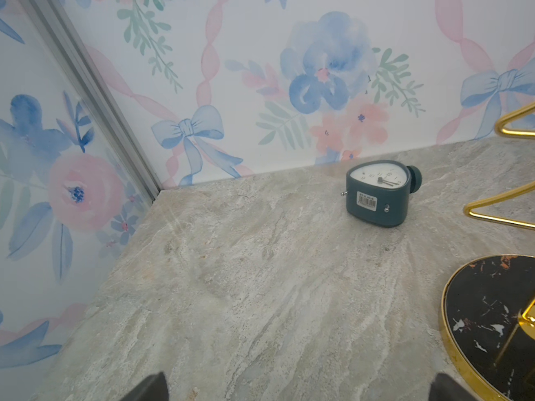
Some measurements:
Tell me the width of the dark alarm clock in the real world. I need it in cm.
Approx. 8.3 centimeters

